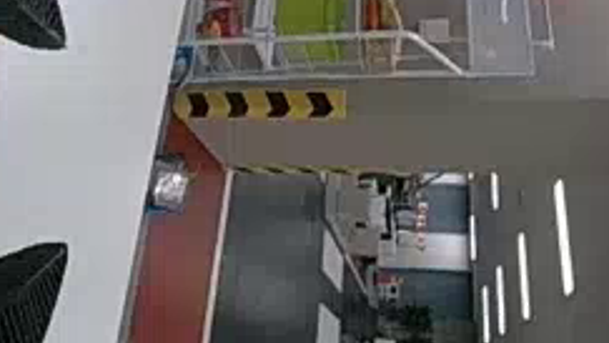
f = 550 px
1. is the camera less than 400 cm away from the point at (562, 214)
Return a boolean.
False
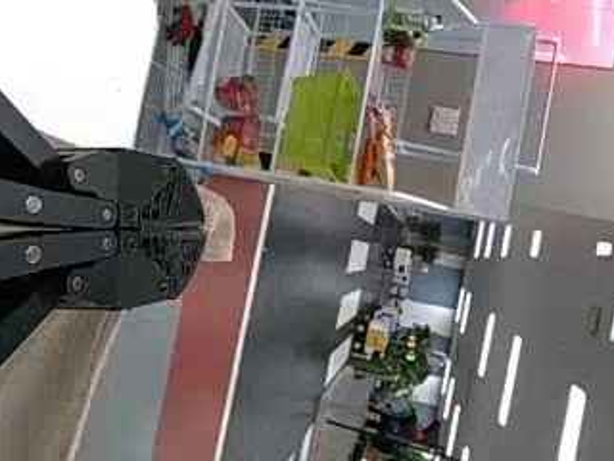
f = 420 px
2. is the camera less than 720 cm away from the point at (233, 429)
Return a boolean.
True
